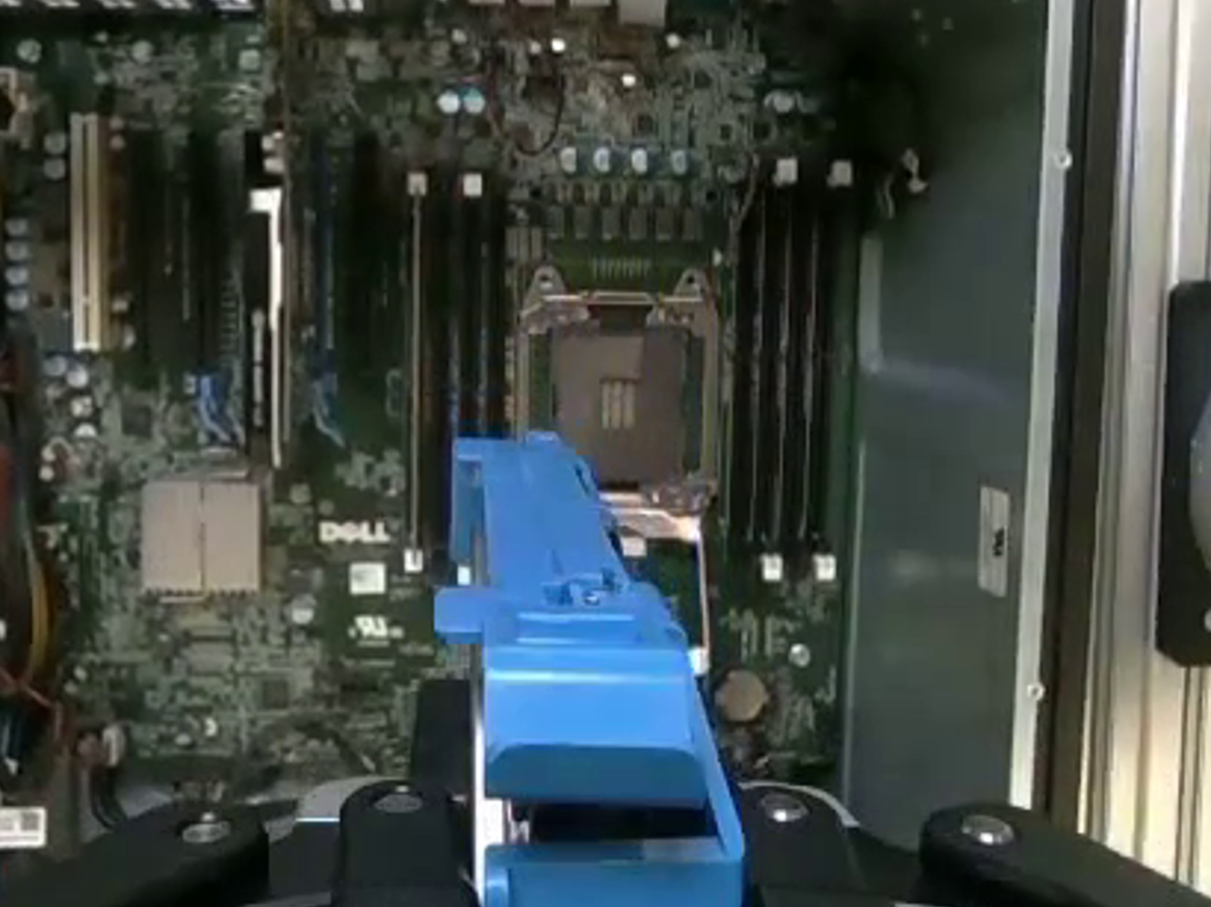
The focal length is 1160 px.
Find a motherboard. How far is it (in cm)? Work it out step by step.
Location: (317, 249)
Edges: (42, 411), (847, 369)
Size in the image = √((847 − 42)² + (411 − 369)²) = 806 px
True size ≈ 30.5 cm
Depth = focal length × true size / size in the image = 1160 × 30.5 / 806 = 43.9 cm
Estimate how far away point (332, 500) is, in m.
0.441
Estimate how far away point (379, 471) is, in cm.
44.1
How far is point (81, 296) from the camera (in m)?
0.417
